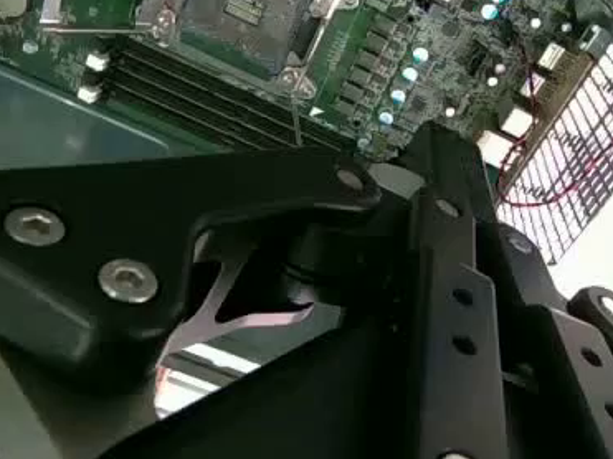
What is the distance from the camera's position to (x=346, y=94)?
0.353m

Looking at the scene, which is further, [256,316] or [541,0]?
[541,0]

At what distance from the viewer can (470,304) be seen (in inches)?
3.67

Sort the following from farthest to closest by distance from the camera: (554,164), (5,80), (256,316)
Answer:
(5,80), (554,164), (256,316)

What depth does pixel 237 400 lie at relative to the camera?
0.243ft

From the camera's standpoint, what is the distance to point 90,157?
35.4 centimetres

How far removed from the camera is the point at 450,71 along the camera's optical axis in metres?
0.344

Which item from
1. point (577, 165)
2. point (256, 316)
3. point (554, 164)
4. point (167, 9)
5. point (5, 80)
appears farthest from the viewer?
point (5, 80)

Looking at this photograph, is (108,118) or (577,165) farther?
(108,118)

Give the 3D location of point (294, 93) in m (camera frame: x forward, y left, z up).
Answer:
(0.364, 0.006, 0.075)

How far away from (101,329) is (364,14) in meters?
0.293

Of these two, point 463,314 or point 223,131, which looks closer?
point 463,314

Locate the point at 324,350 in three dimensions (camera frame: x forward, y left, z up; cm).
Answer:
(8.6, -0.3, -1.6)

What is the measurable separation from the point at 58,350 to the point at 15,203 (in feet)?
0.064

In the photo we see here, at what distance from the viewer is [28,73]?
1.268 ft

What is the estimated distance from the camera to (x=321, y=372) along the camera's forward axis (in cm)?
8.2

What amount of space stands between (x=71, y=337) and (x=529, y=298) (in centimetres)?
7.2

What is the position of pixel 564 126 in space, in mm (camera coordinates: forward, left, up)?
(300, -123, 49)

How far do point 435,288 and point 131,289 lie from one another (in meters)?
0.041

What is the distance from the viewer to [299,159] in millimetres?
116

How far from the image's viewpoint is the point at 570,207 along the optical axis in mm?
243
